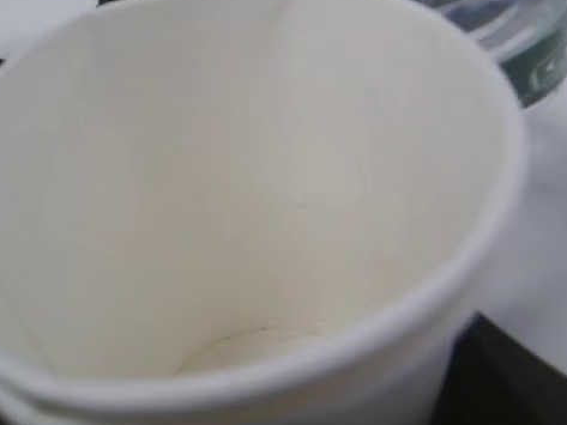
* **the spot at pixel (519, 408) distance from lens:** 3 inches
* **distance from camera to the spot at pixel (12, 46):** 16 inches
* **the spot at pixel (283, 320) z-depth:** 6 inches
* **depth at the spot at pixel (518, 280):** 8 inches
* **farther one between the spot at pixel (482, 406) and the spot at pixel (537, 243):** the spot at pixel (537, 243)
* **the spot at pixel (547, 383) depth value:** 3 inches
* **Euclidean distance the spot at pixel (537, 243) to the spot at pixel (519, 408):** 6 inches
